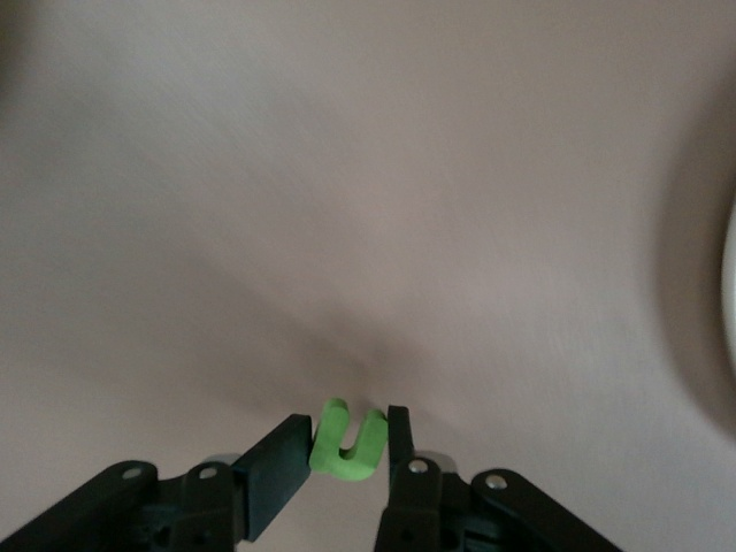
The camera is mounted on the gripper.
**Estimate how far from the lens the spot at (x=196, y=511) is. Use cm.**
~9.5 centimeters.

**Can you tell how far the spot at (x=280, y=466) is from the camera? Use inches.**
~5.0 inches.

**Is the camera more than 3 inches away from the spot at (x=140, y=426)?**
Yes.

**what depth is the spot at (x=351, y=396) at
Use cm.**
~17.2 centimeters.

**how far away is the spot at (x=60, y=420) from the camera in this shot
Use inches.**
~7.0 inches.

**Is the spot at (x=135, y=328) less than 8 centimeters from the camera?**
No.

